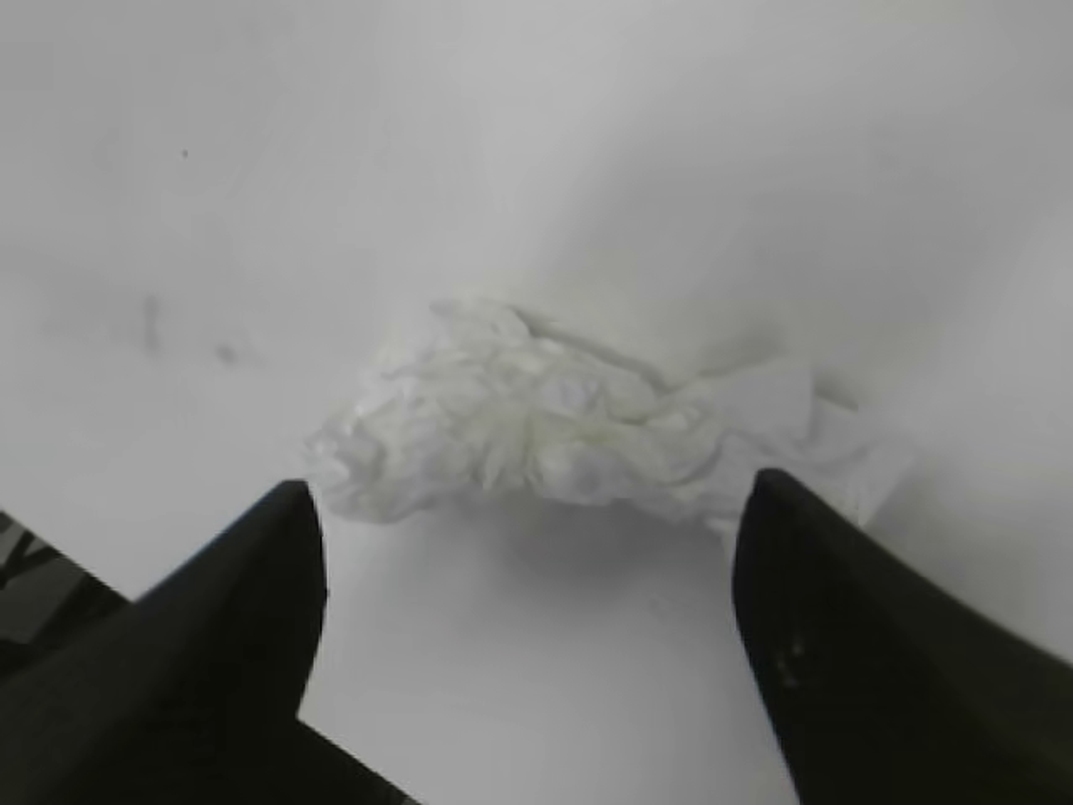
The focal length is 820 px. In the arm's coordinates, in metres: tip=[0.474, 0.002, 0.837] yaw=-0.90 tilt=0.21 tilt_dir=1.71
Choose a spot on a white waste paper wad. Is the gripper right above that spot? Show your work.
White waste paper wad: pixel (490, 410)
Spot straight below the gripper: (564, 443)
Error right in the image ≈ -0.015 m
Error up in the image ≈ 0.005 m
Image right, in the arm's axes = (cos(yaw), sin(yaw)) = (cos(-0.90), sin(-0.90)) = (0.622, -0.783)
Image up, in the arm's axes = (-sin(yaw), cos(yaw)) = (0.783, 0.622)
Move = error right · image right + error up · image up = -0.015 · (0.622, -0.783) + 0.005 · (0.783, 0.622) = (-0.005, 0.015) m
Goal = tip + move = (0.474, 0.002) + (-0.005, 0.015) = (0.469, 0.017) m
Distance to move = √((-0.005)² + 0.015²) = 0.016 m
Lined up (within 0.02 m)? 0.016 < 0.02, so yes
